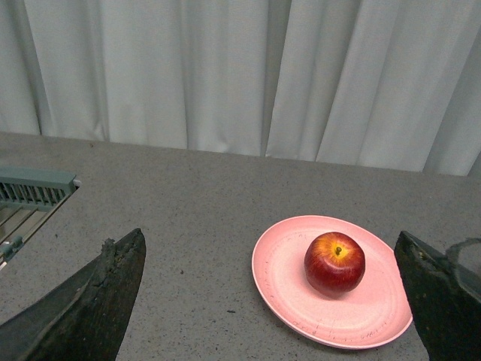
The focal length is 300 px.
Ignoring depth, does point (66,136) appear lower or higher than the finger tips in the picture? higher
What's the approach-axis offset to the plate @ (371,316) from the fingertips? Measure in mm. roughly 173 millimetres
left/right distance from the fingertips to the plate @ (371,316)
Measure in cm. 16.3 centimetres right
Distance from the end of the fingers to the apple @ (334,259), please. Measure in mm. roughly 311 millimetres
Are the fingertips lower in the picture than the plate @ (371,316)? no
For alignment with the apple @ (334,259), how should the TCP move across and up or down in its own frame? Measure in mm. 111 millimetres right; 207 millimetres down
